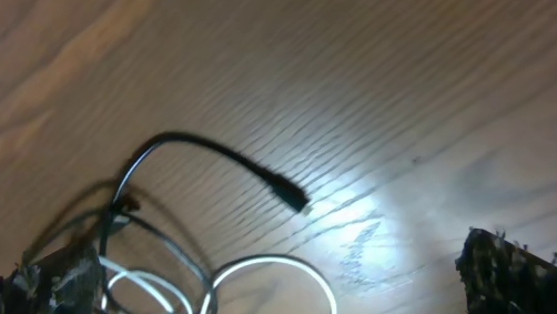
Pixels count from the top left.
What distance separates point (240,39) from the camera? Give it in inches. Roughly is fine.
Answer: 8 inches
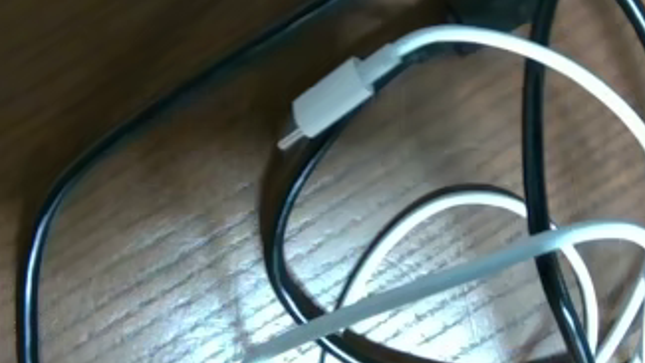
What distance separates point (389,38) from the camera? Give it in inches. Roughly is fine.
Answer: 6 inches
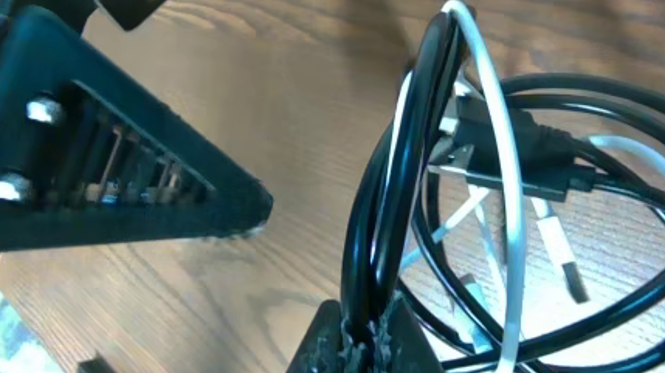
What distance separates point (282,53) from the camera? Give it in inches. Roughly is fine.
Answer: 16 inches
